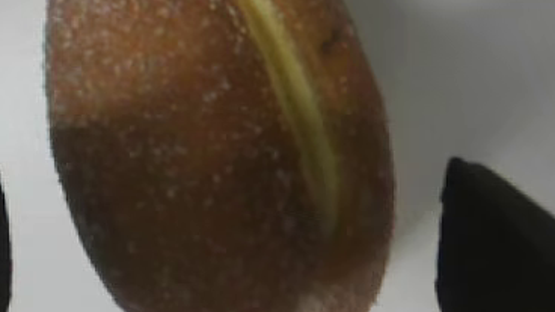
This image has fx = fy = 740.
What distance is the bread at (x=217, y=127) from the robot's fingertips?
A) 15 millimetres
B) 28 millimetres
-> A) 15 millimetres
